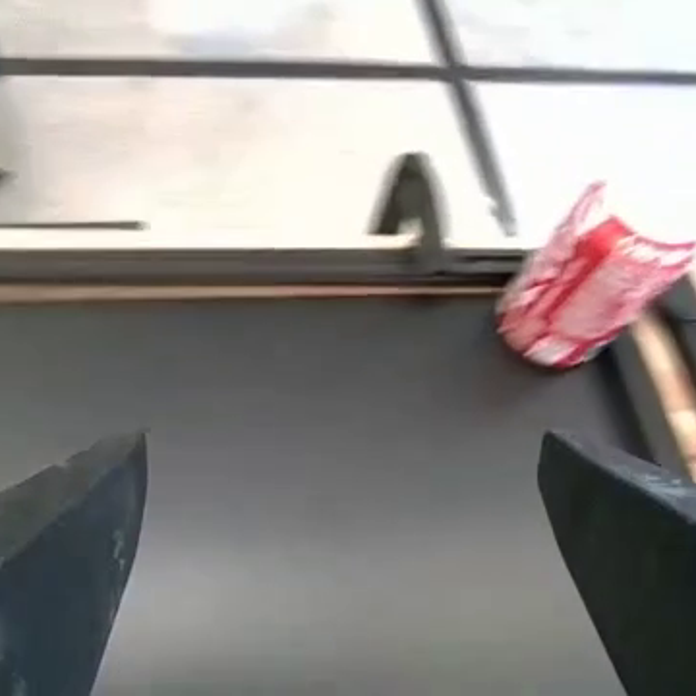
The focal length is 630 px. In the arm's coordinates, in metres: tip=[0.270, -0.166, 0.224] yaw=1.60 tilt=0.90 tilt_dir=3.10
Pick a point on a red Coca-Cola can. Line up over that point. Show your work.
Red Coca-Cola can: pixel (604, 269)
Going straight down, the gripper lands at: (259, 631)
Offset right in the picture ≈ 0.173 m
Offset up in the picture ≈ 0.166 m
Picture right, in the arm's axes = (cos(yaw), sin(yaw)) = (cos(1.60), sin(1.60)) = (-0.029, 1.000)
Picture up, in the arm's axes = (-sin(yaw), cos(yaw)) = (-1.000, -0.029)
Move = offset right × picture right + offset up × picture up = 0.173 × (-0.029, 1.000) + 0.166 × (-1.000, -0.029) = (-0.171, 0.168) m
Goal = tip + move = (0.270, -0.166) + (-0.171, 0.168) = (0.099, 0.002) m
Distance to move = √((-0.171)² + 0.168²) = 0.240 m
Lined up to begin with (within 0.02 m)? 0.240 ≥ 0.02, so no
